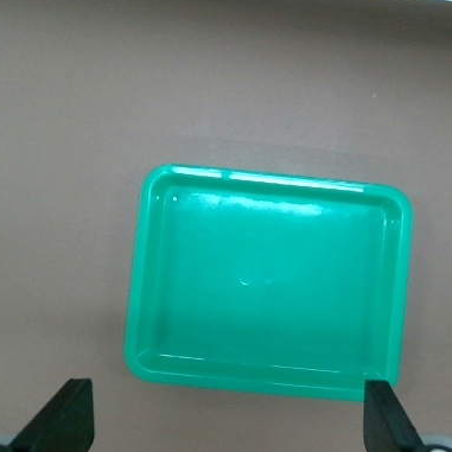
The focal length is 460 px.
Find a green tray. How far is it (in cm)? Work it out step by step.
Pixel: (268, 281)
Edges: (132, 270), (405, 297)
Span in pixels = sqrt((405 - 132)^2 + (297 - 270)^2) = 274 px
True span ≈ 33.3 cm
Distance from the camera = focal length * true span / span in pixels = 460 * 33.3 / 274 = 55.9 cm
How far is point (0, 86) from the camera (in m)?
0.59
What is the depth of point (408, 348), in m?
0.58
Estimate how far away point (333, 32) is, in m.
0.60
